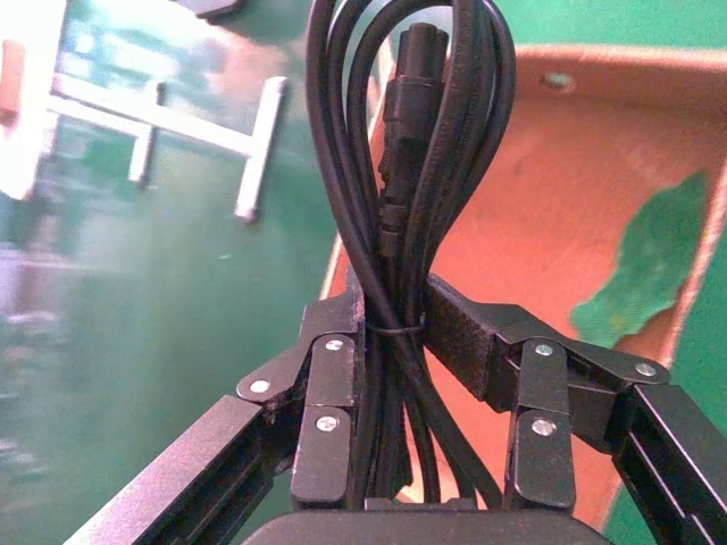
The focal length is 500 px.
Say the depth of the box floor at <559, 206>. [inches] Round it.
10 inches from the camera.
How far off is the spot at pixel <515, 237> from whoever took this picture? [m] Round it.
0.27 meters from the camera.
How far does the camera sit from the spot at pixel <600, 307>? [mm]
Looks like 242 millimeters.
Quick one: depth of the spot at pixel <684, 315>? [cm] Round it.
It's about 21 centimeters away.
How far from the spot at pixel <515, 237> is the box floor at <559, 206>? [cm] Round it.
My estimate is 3 centimeters.
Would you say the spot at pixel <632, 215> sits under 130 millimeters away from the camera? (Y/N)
N
